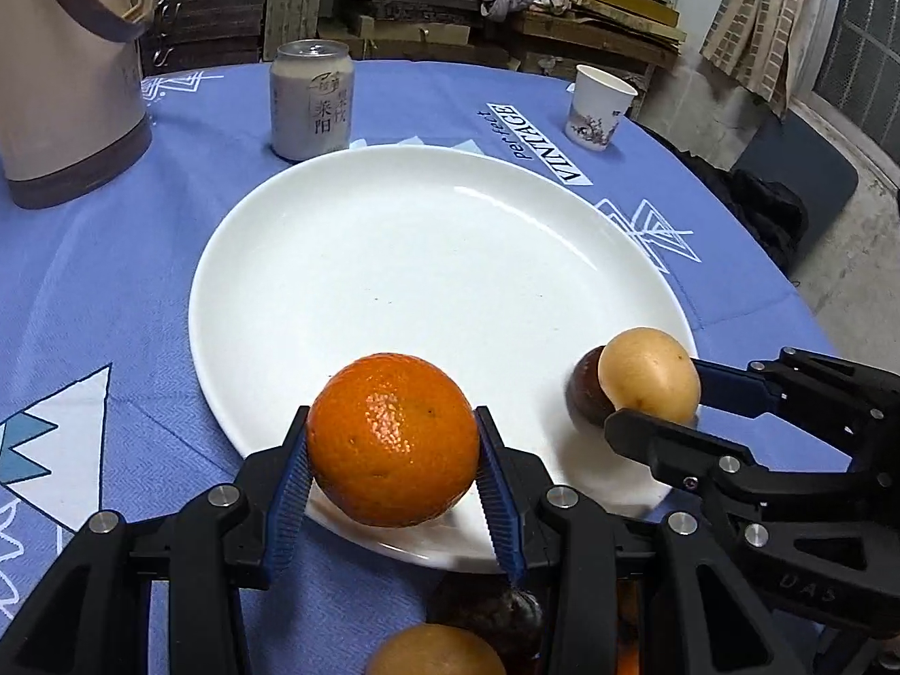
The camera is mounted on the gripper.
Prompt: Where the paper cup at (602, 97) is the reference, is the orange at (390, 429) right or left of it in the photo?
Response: left

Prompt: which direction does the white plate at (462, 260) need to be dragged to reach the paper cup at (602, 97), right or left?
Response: right

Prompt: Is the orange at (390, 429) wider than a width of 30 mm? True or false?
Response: true

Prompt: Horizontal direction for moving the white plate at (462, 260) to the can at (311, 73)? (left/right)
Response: left

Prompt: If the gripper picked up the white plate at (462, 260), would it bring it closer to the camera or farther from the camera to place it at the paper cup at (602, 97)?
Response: farther

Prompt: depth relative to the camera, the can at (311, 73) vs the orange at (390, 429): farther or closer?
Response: farther

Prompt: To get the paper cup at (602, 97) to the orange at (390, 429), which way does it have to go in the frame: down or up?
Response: down

